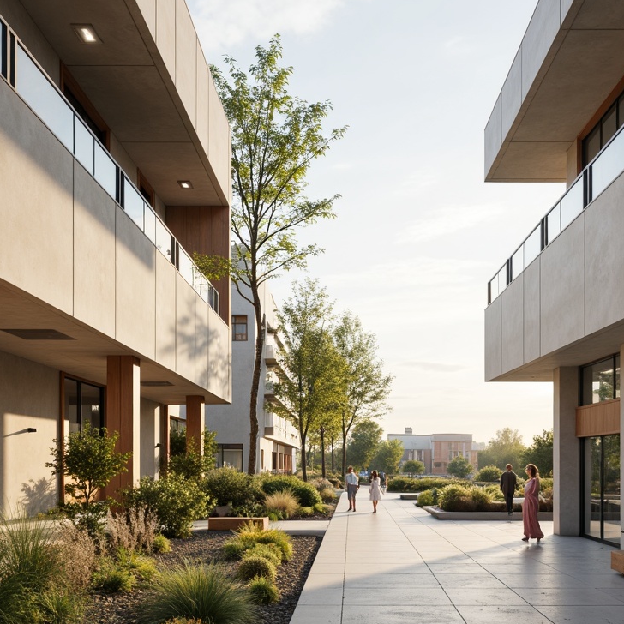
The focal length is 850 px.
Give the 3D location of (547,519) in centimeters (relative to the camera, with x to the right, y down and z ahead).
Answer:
(772, 681, 2783)

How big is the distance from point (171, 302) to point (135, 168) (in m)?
4.65

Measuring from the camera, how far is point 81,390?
25376 millimetres

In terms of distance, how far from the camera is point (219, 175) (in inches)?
987

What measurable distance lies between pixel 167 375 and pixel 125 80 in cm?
817

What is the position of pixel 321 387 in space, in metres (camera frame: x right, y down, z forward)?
(0.56, 4.21, 47.86)

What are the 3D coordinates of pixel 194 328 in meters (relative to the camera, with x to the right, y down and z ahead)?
(-3.24, 0.46, 23.45)

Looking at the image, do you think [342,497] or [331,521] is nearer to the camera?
[331,521]

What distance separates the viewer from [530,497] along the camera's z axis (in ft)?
63.4

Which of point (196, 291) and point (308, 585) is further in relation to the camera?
point (196, 291)

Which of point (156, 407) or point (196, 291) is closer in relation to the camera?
point (196, 291)

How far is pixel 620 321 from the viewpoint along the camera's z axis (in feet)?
45.3

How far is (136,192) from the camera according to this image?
17.3 m

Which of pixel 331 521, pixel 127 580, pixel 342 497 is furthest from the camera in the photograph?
pixel 342 497

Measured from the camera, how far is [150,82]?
17532 millimetres

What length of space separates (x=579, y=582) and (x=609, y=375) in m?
7.02

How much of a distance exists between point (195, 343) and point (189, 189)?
5167 mm

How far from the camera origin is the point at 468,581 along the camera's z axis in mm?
13533

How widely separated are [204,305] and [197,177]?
146 inches

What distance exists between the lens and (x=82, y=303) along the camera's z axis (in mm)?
13482

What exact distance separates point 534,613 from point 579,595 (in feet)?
5.80

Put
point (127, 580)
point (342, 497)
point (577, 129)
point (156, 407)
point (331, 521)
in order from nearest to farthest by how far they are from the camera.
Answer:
point (127, 580) < point (577, 129) < point (331, 521) < point (156, 407) < point (342, 497)

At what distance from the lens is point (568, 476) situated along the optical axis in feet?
72.1
